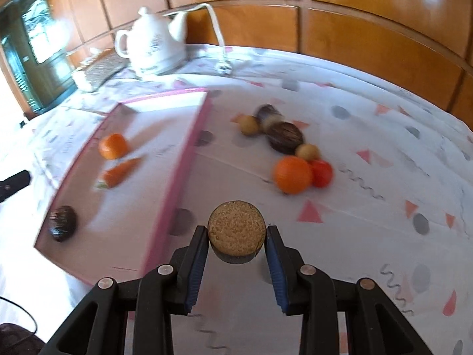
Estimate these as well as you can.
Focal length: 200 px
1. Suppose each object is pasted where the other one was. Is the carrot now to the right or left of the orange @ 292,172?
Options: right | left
right
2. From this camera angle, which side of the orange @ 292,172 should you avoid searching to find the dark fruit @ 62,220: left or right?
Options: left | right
right
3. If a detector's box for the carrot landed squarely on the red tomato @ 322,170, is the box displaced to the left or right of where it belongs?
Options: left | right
right
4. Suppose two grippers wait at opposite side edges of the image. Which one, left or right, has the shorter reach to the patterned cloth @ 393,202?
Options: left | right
right
